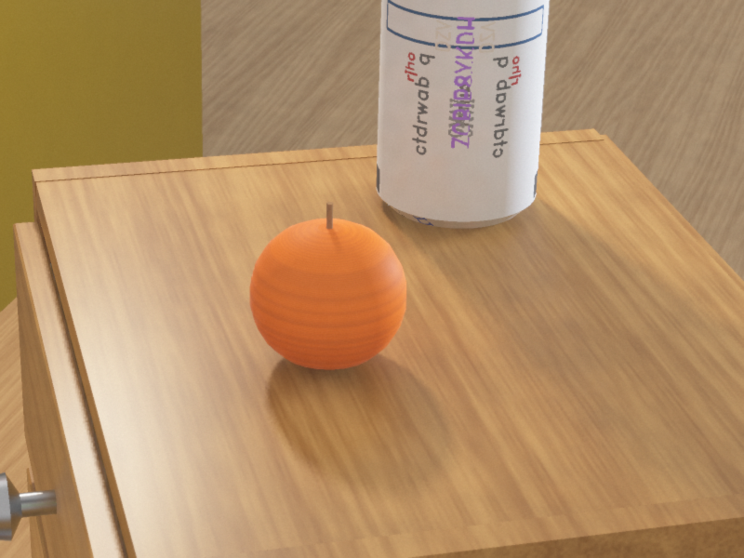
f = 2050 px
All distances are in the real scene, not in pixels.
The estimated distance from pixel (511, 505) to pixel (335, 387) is 10.1 centimetres.
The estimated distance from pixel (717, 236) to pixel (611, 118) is 54.5 centimetres.
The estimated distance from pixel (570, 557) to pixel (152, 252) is 26.8 centimetres.
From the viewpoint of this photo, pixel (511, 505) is 69.9 centimetres away.
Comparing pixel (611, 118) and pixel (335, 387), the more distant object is pixel (611, 118).
